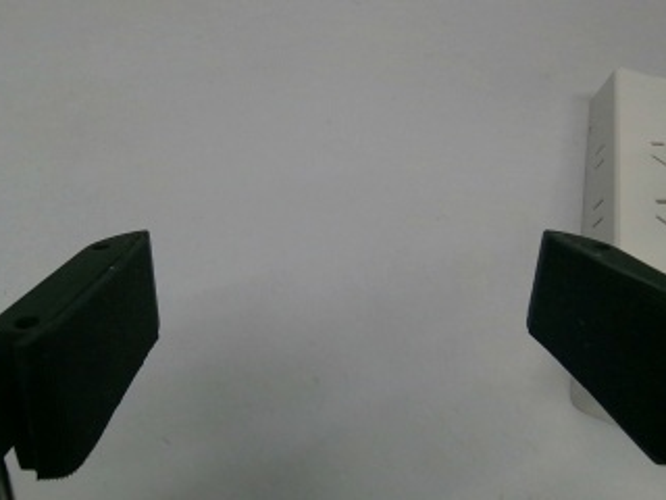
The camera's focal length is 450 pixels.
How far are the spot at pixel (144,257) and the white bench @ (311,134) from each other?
16.0 centimeters.
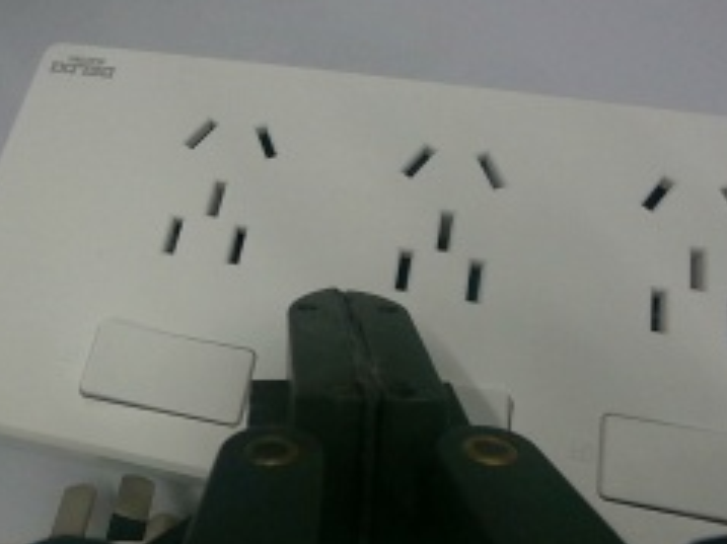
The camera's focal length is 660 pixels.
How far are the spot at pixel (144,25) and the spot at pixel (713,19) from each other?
14.5 centimeters.
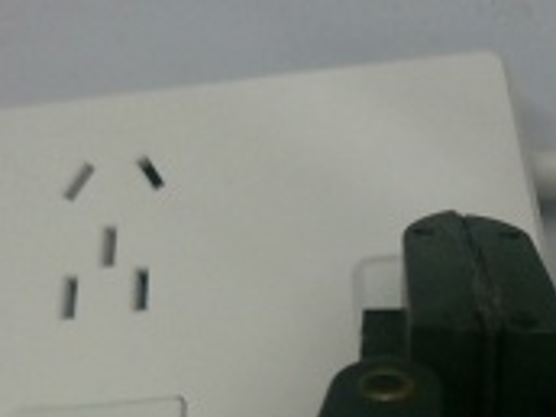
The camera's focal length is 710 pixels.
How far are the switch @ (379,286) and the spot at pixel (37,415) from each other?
5.9 centimeters.
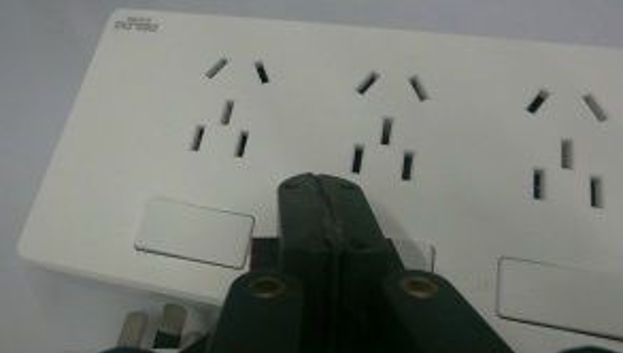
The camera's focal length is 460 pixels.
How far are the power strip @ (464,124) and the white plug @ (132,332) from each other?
10.4 centimeters.
